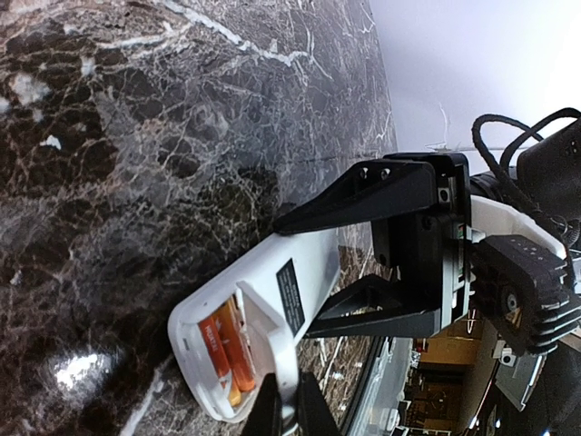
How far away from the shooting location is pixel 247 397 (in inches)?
4.24

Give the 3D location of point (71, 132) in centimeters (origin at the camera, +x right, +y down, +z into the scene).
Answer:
(-5.7, -2.4, 6.9)

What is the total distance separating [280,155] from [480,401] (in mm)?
5172

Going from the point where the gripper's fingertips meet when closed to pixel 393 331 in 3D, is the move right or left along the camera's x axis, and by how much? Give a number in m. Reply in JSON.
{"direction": "right", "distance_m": 0.059}

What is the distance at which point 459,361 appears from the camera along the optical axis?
3.674 meters

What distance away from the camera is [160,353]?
3.73 inches

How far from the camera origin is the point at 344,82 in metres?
0.284

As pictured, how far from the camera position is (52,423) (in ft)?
0.185

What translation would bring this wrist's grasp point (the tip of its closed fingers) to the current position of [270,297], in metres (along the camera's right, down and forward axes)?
(-0.008, -0.022, 0.032)

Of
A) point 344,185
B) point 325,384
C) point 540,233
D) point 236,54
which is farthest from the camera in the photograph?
point 325,384

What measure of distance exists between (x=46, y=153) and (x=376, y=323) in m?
0.161

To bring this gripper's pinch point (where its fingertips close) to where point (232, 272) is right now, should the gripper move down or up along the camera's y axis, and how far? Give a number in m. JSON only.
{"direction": "up", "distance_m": 0.034}

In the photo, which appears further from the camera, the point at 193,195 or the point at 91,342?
the point at 193,195

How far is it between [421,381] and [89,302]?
4.751 meters

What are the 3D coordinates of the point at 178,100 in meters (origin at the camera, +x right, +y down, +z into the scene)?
(-0.038, -0.043, 0.104)

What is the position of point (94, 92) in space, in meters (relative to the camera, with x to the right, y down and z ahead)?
(-0.055, -0.037, 0.074)

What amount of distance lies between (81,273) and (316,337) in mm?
125

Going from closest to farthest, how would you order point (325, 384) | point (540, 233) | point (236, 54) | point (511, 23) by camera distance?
point (540, 233)
point (236, 54)
point (325, 384)
point (511, 23)

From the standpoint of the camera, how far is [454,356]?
3.689 meters

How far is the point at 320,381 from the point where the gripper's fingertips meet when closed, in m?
0.151

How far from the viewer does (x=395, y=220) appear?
0.189 m

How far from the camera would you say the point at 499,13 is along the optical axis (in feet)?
1.381

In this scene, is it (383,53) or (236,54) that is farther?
(383,53)

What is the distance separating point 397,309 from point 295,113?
0.131m

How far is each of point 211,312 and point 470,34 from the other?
66.6 centimetres

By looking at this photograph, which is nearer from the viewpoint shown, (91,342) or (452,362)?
(91,342)

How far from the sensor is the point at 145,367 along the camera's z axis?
89 millimetres
